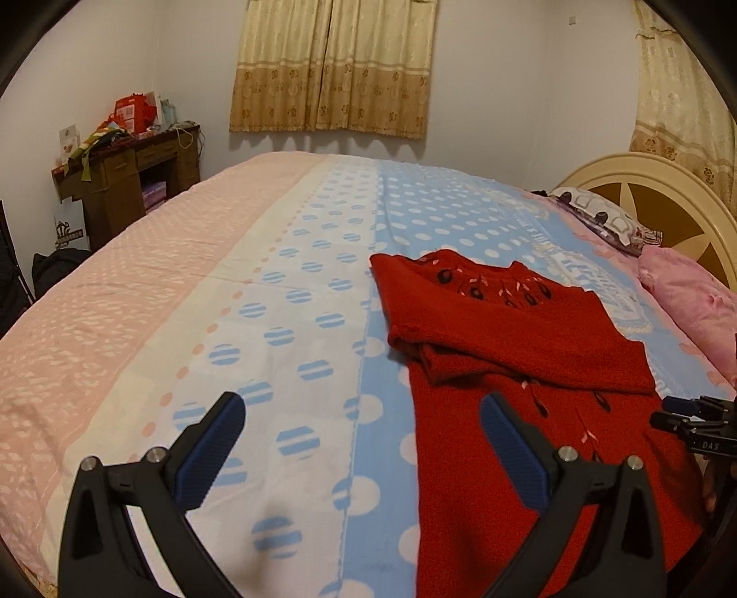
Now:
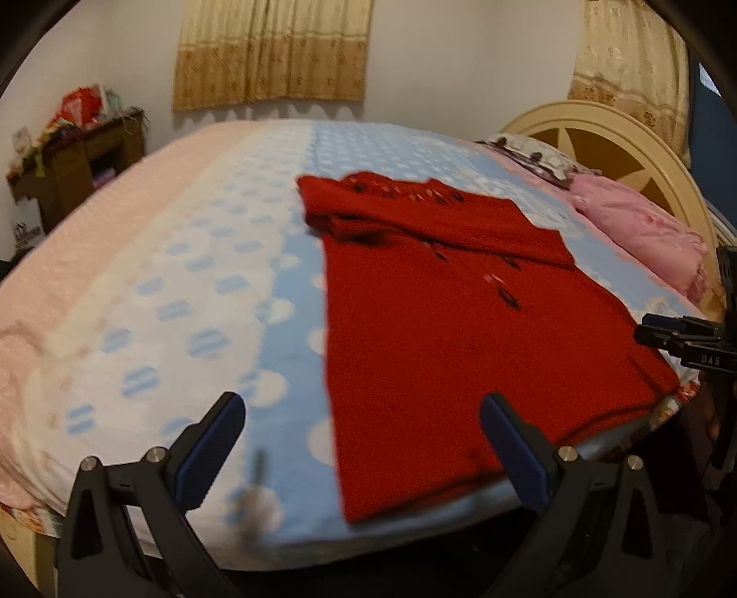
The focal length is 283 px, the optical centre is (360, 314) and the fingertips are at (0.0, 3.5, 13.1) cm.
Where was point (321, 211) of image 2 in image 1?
[410, 335]
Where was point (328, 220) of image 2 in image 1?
[418, 349]
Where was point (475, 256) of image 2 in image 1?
[570, 398]
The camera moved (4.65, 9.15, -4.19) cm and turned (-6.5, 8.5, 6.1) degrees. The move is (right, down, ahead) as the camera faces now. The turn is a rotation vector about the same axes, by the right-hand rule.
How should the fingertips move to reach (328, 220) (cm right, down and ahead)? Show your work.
Same point in image 1: (418, 349)
Lens distortion: small
With the camera's turn undone = (418, 349) rotated by (6.5, -8.5, -6.1) degrees = (377, 312)
Parallax in y = 312 − 220 = 92 px
Pixels from centre = 312 − 314 = -2 px
Depth = (focal length × move down − pixels from centre × move ahead) ÷ parallax = (283 × 9.15 − (-2) × (-4.19)) ÷ 92 = (2589.45 − 8.38) ÷ 92 = 2581.07 ÷ 92 = 28.1 cm
Right of the camera ≈ -3.4 cm
Down from the camera ≈ -9.7 cm
From the fingertips = (right, down, depth) − fingertips = (-3.4, -9.7, 28.1) − (0.0, 3.5, 13.1) = (-3.4, -13.2, 15.0) cm
Would the fingertips close on that exact spot? no
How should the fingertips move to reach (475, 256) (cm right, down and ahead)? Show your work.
Same point in image 1: (570, 398)
Lens distortion: too large to triangulate
Estimated depth ≈ 26.2 cm
Right of the camera ≈ 11.4 cm
Down from the camera ≈ -5.8 cm
From the fingertips = (right, down, depth) − fingertips = (11.4, -5.8, 26.2) − (0.0, 3.5, 13.1) = (11.4, -9.3, 13.1) cm
Would the fingertips close on that exact spot? no
